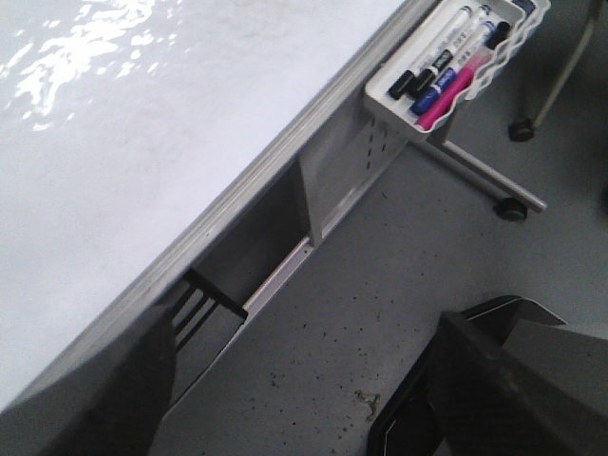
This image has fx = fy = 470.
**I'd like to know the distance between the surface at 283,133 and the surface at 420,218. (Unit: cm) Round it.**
Close to 90 centimetres.

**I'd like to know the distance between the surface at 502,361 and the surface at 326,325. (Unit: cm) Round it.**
Close to 103 centimetres.

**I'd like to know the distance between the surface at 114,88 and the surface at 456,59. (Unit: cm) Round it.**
Close to 39 centimetres.

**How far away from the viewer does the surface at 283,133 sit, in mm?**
I'd estimate 322 millimetres.

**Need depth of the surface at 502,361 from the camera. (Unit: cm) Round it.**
About 9 centimetres.

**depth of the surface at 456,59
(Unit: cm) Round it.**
The camera is 52 centimetres from the surface at 456,59.

